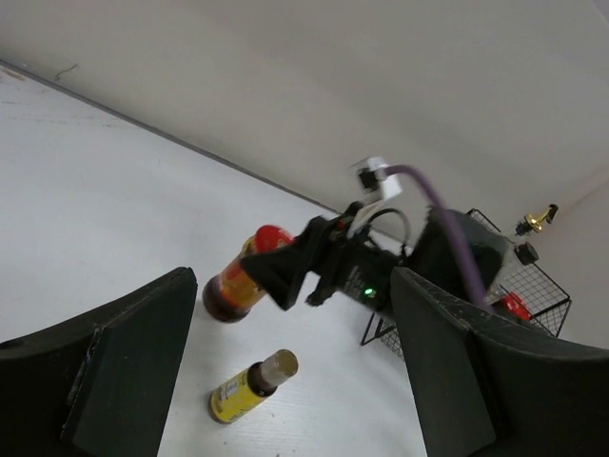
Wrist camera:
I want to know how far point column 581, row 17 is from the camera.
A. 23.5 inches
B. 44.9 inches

A. 23.5 inches

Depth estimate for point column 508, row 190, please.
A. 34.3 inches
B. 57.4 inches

A. 34.3 inches

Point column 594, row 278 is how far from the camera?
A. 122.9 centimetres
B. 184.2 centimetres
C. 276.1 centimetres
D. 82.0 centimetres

D. 82.0 centimetres

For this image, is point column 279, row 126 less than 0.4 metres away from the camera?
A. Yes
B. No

B. No

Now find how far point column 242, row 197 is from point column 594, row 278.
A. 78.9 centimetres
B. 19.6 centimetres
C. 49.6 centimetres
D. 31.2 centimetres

A. 78.9 centimetres

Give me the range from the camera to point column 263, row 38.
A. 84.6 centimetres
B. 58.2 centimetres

B. 58.2 centimetres

